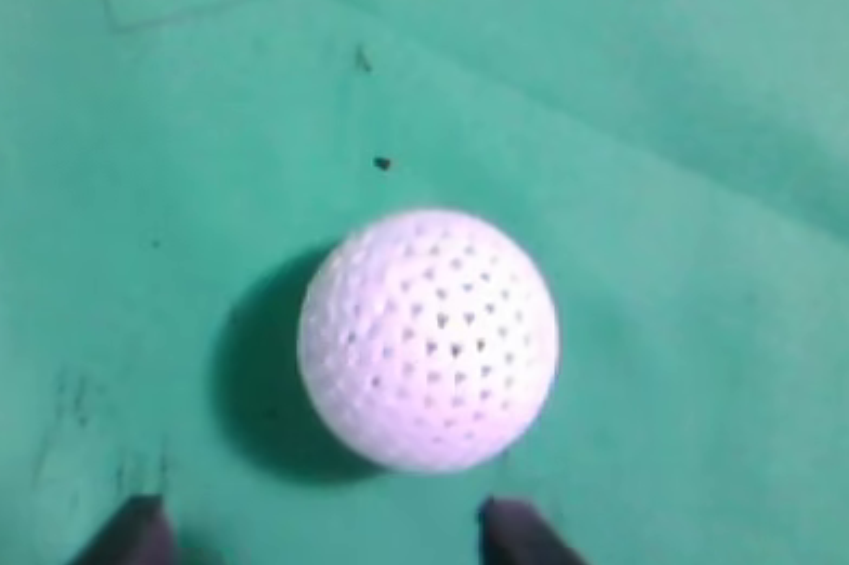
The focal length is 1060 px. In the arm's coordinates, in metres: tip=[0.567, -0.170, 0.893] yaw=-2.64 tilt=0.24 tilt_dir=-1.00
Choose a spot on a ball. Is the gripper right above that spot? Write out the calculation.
Ball: pixel (429, 338)
Where the gripper would land: (314, 394)
Offset right in the image ≈ 0.016 m
Offset up in the image ≈ 0.009 m
Image right, in the arm's axes = (cos(yaw), sin(yaw)) = (cos(-2.64), sin(-2.64)) = (-0.877, -0.481)
Image up, in the arm's axes = (-sin(yaw), cos(yaw)) = (0.481, -0.877)
Move = offset right × image right + offset up × image up = 0.016 × (-0.877, -0.481) + 0.009 × (0.481, -0.877) = (-0.010, -0.016) m
New position = tip + move = (0.567, -0.170) + (-0.010, -0.016) = (0.557, -0.186) m
Length of the move = √((-0.010)² + (-0.016)²) = 0.019 m
Lined up (within 0.02 m)? 0.019 < 0.02, so yes
